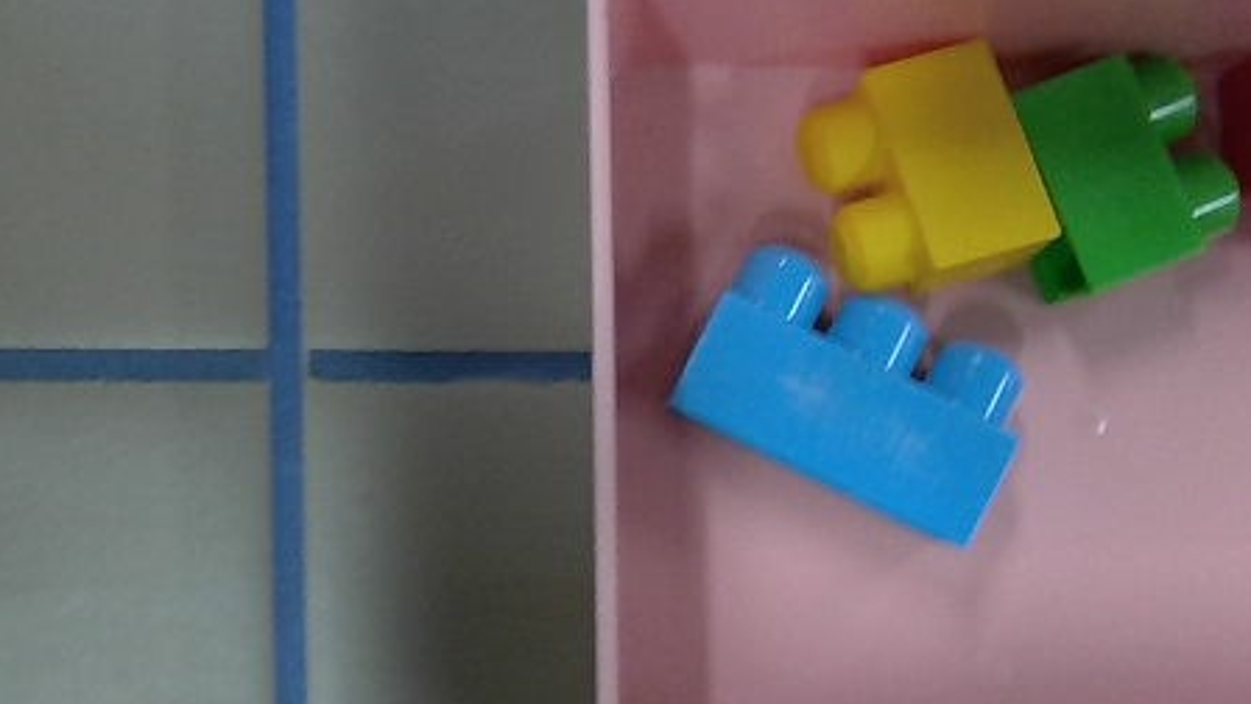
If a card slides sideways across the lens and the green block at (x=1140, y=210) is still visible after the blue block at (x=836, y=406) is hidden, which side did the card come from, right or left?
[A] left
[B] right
[A] left
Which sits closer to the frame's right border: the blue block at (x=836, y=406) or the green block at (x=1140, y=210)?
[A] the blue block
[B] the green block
[B] the green block
